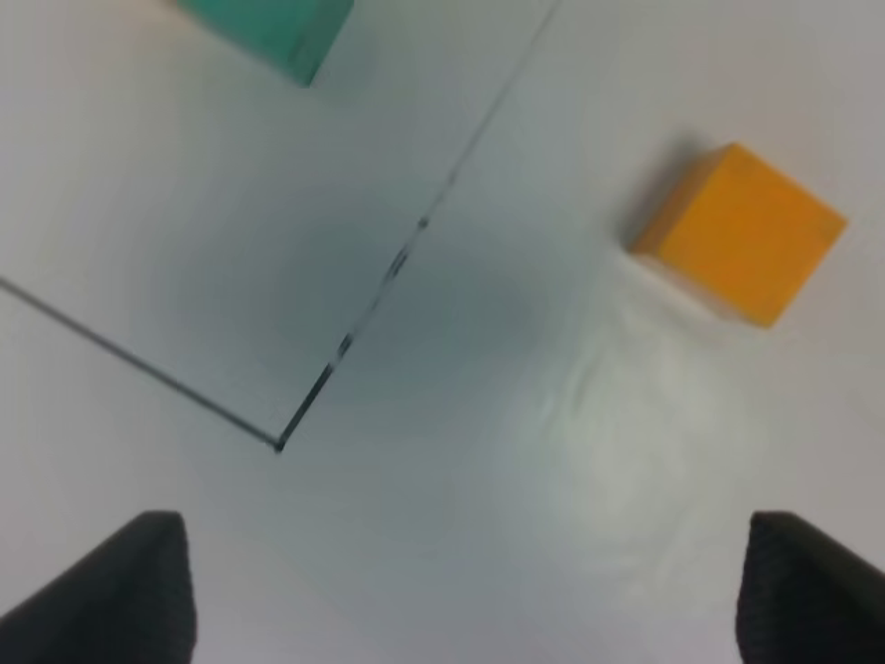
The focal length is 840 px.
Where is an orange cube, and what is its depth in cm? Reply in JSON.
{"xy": [739, 234], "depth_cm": 24.8}
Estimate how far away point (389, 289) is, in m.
0.28
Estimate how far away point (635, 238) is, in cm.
27.9
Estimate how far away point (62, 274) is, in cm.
28.3
